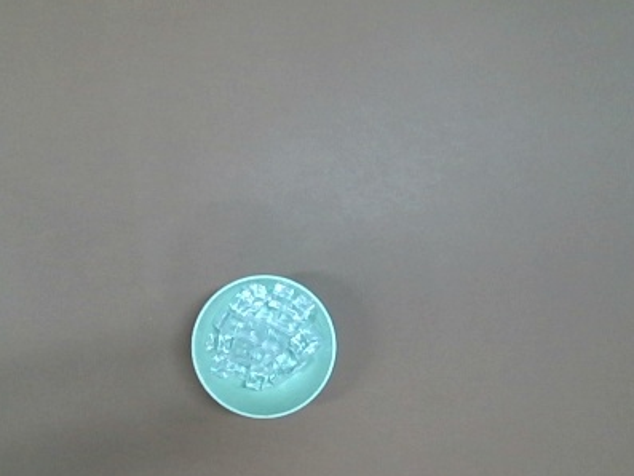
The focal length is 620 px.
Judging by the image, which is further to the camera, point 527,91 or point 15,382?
point 527,91

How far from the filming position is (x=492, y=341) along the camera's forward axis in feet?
2.08

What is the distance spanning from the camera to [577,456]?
2.100ft

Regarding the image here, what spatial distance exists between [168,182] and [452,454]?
401 millimetres

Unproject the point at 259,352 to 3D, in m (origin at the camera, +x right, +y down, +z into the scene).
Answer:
(-0.056, 0.111, 0.589)

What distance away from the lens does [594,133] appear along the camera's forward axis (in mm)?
643

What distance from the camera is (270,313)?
590 mm

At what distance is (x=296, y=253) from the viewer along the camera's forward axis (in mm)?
620

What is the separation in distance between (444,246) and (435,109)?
13.6cm

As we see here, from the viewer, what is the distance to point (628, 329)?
64.4cm

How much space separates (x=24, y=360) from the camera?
0.60 m

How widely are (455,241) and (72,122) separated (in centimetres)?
39.7

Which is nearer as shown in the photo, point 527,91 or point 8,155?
point 8,155

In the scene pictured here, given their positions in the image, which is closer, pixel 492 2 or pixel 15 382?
pixel 15 382

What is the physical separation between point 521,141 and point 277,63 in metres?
0.26

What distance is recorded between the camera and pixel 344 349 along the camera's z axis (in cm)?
62.2

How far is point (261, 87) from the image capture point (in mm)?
618

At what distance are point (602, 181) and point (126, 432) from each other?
1.788 feet

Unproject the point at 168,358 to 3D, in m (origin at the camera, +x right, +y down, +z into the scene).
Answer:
(-0.150, 0.122, 0.609)

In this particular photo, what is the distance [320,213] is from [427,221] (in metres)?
0.11

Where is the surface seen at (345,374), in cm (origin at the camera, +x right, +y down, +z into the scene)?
(2.9, 13.9, 62.2)
